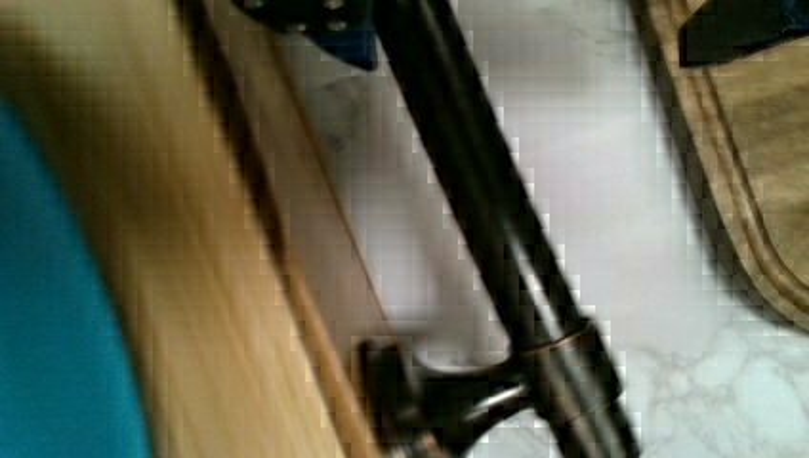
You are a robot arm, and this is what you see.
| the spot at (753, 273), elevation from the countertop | 1.7 centimetres. |
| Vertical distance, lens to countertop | 23.9 centimetres. |
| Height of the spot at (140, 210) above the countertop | 13.2 centimetres. |
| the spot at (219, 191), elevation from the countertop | 13.1 centimetres. |
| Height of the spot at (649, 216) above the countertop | 0.0 centimetres. |
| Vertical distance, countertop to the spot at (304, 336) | 12.9 centimetres. |
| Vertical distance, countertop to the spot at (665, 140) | 0.0 centimetres. |
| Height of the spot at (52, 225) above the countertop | 15.2 centimetres. |
